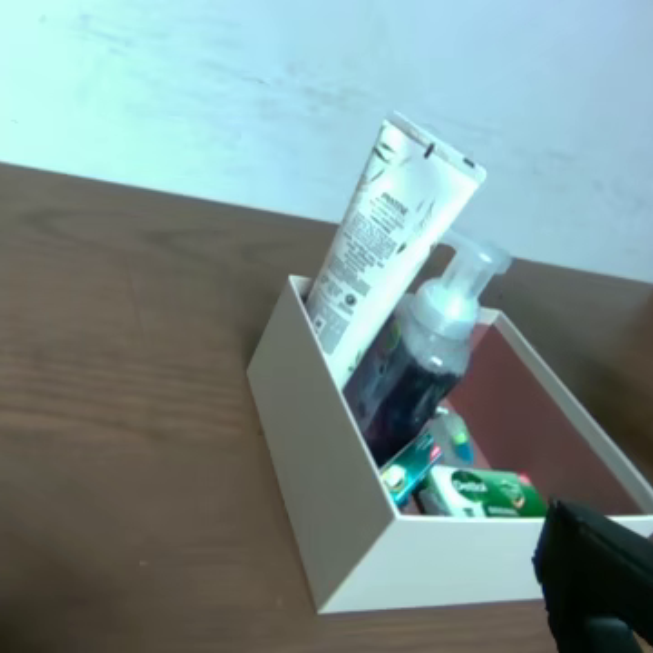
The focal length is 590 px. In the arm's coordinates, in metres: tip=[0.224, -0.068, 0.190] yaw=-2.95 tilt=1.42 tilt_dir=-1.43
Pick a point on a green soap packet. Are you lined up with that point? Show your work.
Green soap packet: at (461, 492)
Going straight down, the gripper lands: below the image
Error right in the image ≈ 0.207 m
Error up in the image ≈ 0.191 m
Image right, in the arm's axes = (cos(yaw), sin(yaw)) = (cos(-2.95), sin(-2.95)) = (-0.982, -0.190)
Image up, in the arm's axes = (-sin(yaw), cos(yaw)) = (0.190, -0.982)
Move = error right × image right + error up × image up = 0.207 × (-0.982, -0.190) + 0.191 × (0.190, -0.982) = (-0.167, -0.227) m
Target = tip + move = (0.224, -0.068) + (-0.167, -0.227) = (0.057, -0.295) m
Length of the move = √((-0.167)² + (-0.227)²) = 0.282 m
Lined up (within 0.02 m)? 0.282 ≥ 0.02, so no
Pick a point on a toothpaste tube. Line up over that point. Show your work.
Toothpaste tube: at (419, 180)
Going straight down, the gripper lands: below the image
Error right in the image ≈ 0.103 m
Error up in the image ≈ 0.254 m
Image right, in the arm's axes = (cos(yaw), sin(yaw)) = (cos(-2.95), sin(-2.95)) = (-0.982, -0.190)
Image up, in the arm's axes = (-sin(yaw), cos(yaw)) = (0.190, -0.982)
Move = error right × image right + error up × image up = 0.103 × (-0.982, -0.190) + 0.254 × (0.190, -0.982) = (-0.053, -0.269) m
Target = tip + move = (0.224, -0.068) + (-0.053, -0.269) = (0.171, -0.337) m
Length of the move = √((-0.053)² + (-0.269)²) = 0.274 m
Lined up before the move (within 0.02 m)? 0.274 ≥ 0.02, so no
